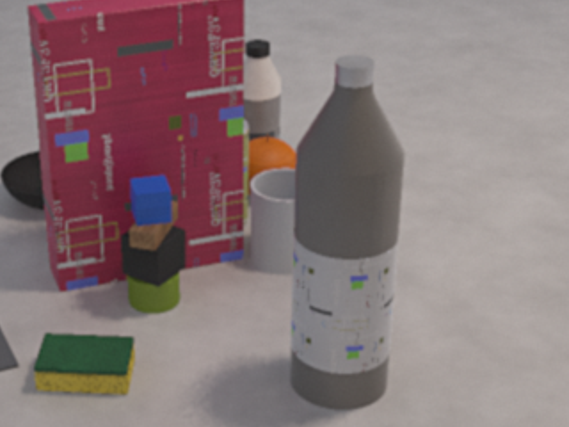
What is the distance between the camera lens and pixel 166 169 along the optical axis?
1193 mm

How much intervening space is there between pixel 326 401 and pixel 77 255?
310mm

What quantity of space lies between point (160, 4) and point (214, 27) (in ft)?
0.196

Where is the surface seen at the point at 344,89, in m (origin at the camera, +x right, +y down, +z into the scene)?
(0.046, -0.098, 0.946)

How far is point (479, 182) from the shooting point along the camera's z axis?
1449 millimetres

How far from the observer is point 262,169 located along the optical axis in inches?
53.43

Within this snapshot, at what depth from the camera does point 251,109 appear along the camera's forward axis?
1.436m

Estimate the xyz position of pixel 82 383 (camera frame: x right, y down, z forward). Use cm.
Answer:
(-18.2, 15.5, 106.0)

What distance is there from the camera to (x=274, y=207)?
47.93 inches

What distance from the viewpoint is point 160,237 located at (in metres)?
1.147

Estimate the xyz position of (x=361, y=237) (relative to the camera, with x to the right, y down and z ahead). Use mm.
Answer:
(62, 19, 977)

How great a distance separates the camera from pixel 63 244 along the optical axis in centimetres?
118.7

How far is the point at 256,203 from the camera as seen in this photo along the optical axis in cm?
123.1

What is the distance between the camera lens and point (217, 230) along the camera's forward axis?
4.104 ft
